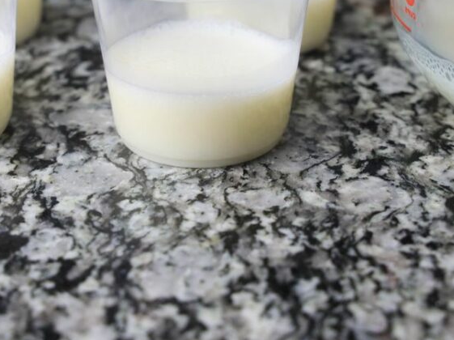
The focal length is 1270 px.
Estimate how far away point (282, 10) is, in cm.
36.6
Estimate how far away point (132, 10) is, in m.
0.37
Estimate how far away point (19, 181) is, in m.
0.36
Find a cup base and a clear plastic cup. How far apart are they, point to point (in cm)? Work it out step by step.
Cup base: at (201, 162), depth: about 36.6 cm
Clear plastic cup: at (199, 29), depth: about 38.6 cm
Offset across the image: about 3.9 cm
Depth offset = 38.6 - 36.6 = 2.0 cm
Total distance = sqrt(offset across the image^2 + depth offset^2) = sqrt(3.9^2 + 2.0^2) = 4.4 cm
